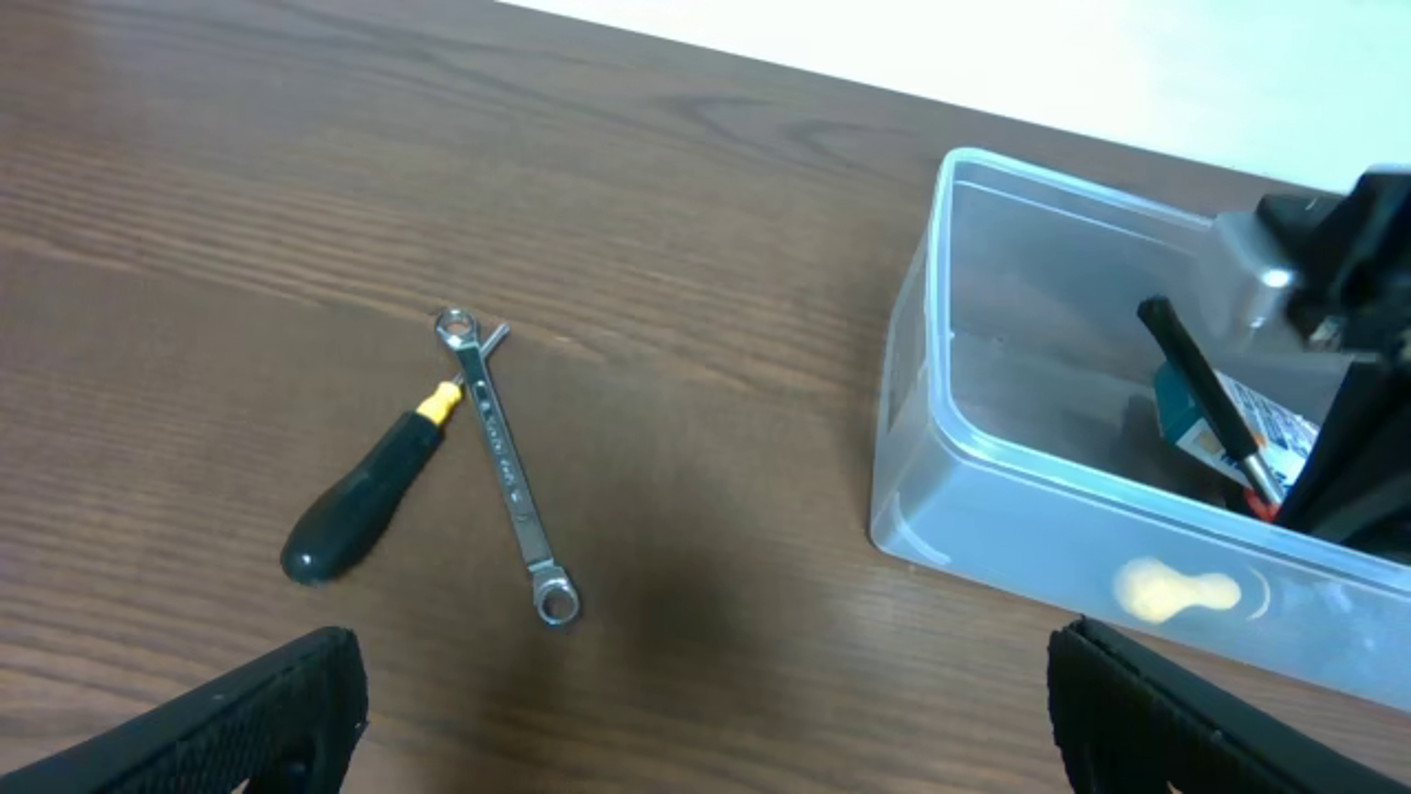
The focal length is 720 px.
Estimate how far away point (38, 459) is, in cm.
27.0
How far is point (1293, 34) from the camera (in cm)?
52.4
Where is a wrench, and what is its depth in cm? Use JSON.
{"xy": [457, 329], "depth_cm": 34.6}
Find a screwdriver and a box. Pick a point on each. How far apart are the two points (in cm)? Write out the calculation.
Screwdriver: at (336, 532), depth: about 25.8 cm
Box: at (1041, 497), depth: about 23.1 cm
Difference in the image plane: about 24.4 cm
Depth difference = 25.8 - 23.1 = 2.7 cm
Distance = sqrt(difference in the image plane^2 + depth difference^2) = sqrt(24.4^2 + 2.7^2) = 24.5 cm
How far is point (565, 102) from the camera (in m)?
0.492
